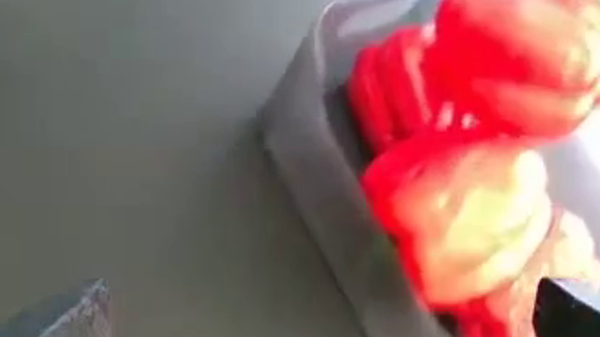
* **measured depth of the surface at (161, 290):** 26.2 centimetres
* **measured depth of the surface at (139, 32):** 31.0 centimetres
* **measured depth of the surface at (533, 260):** 27.0 centimetres
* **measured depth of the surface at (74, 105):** 27.7 centimetres
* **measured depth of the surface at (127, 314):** 25.1 centimetres
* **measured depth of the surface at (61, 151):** 26.6 centimetres
